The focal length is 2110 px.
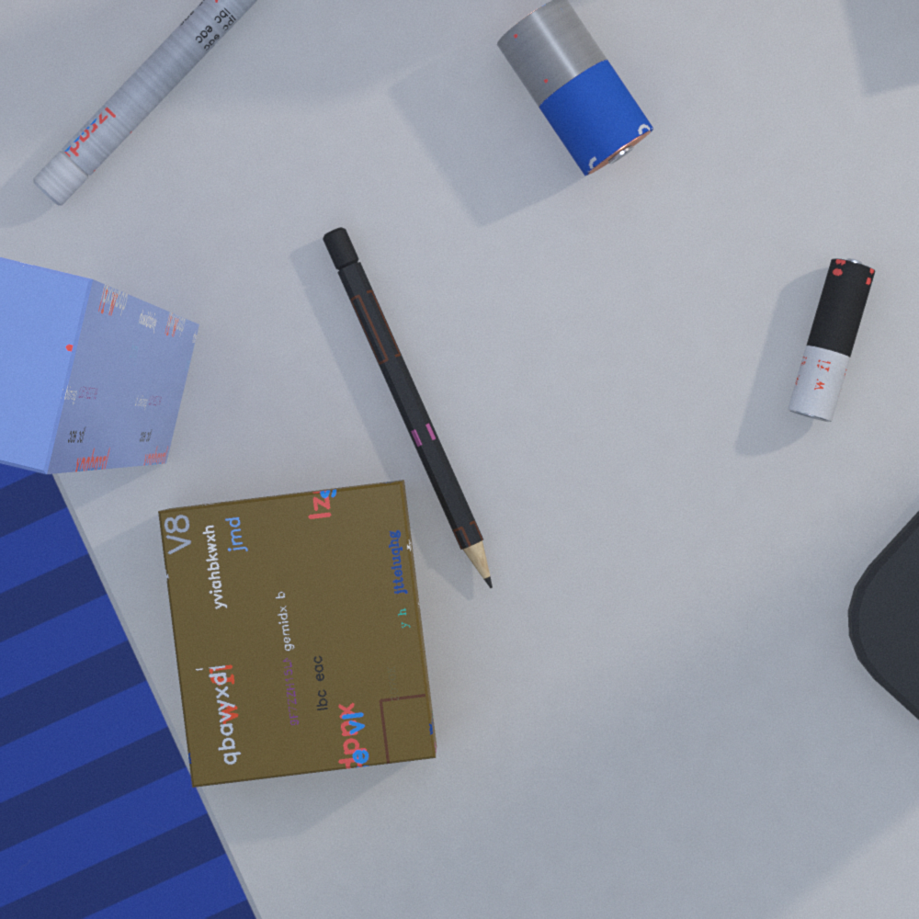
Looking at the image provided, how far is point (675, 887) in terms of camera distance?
0.676 meters

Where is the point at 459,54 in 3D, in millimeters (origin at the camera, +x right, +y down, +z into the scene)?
(0, -129, 674)

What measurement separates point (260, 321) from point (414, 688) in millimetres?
128

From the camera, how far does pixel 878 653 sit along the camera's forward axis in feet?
2.183

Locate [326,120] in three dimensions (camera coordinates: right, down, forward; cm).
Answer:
(-4.2, -10.8, 67.4)

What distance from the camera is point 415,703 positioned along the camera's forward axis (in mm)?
649

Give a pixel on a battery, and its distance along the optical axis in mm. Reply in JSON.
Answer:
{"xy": [832, 339], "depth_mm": 660}

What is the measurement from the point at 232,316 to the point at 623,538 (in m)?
0.143

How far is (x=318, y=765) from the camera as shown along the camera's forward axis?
2.130 ft

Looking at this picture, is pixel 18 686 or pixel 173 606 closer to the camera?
pixel 173 606

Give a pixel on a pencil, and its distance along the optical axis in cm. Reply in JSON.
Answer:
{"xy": [407, 398], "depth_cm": 66.7}

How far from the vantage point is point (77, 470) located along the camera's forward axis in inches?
20.44

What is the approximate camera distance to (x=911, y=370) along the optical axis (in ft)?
2.213

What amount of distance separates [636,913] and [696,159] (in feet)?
0.793

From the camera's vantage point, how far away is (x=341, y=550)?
0.648m

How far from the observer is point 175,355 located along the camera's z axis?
2.089 ft

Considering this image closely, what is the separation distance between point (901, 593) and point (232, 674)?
211 mm
